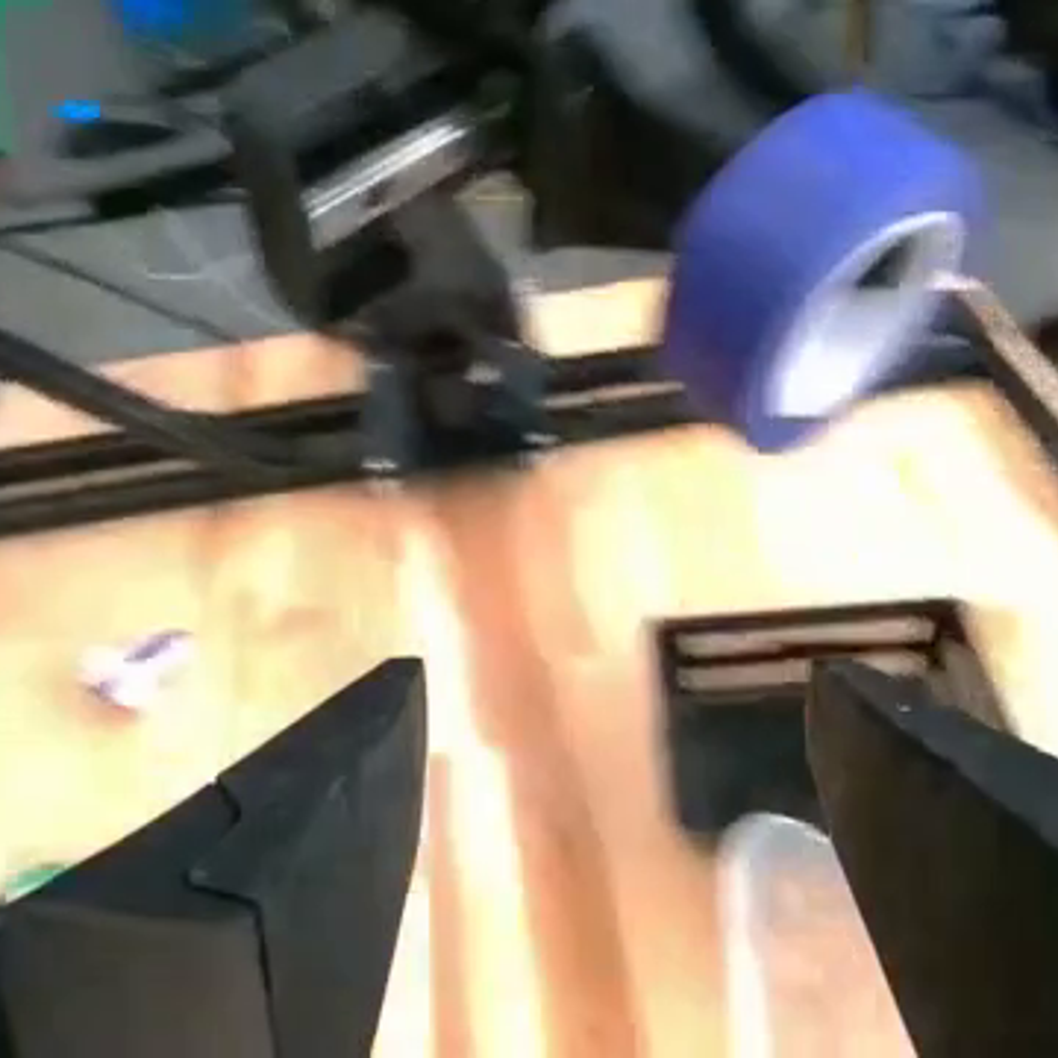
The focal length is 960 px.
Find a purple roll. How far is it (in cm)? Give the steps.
Position in the image: (818, 251)
Edge pixels: (685, 393), (943, 135)
Apparent size = sqrt((943 - 685)^2 + (393 - 135)^2) = 365 px
True size: about 6.2 cm
Depth = focal length * true size / apparent size = 960 * 6.2 / 365 = 16.3 cm
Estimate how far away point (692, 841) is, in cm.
44.9
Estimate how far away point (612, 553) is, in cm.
57.9
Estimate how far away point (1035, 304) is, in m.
2.068
